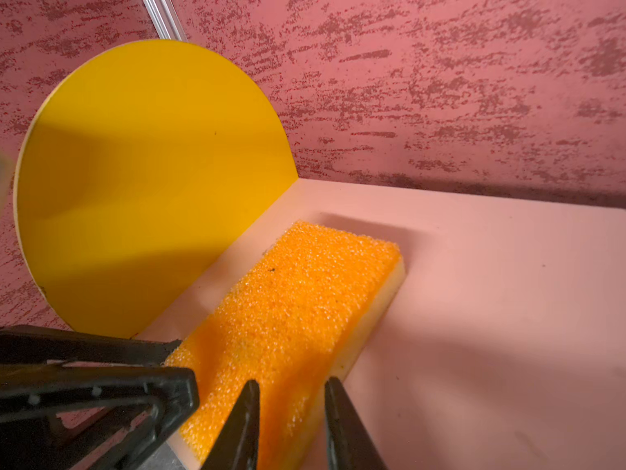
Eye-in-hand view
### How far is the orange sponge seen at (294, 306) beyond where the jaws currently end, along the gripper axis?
Roughly 1.6 in.

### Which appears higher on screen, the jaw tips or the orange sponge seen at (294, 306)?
The orange sponge seen at (294, 306).

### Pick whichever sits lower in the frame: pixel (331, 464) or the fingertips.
Pixel (331, 464).

